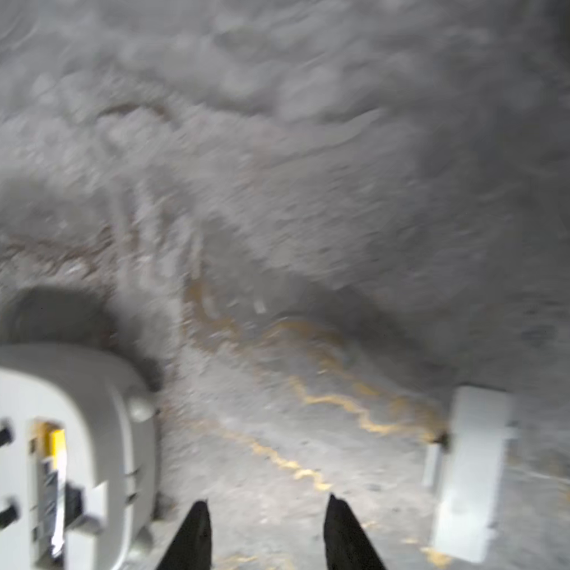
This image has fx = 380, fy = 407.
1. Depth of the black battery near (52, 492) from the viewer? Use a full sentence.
The scene depth at the black battery near (52, 492) is 146 millimetres.
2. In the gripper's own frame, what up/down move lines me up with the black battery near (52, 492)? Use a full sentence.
The TCP, moving up or down in the gripper's frame to center on the black battery near (52, 492), needs to go 37 millimetres down.
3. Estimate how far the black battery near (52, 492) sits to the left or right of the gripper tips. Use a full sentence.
Measured sideways from the fingers, the position of the black battery near (52, 492) is 86 millimetres to the left.
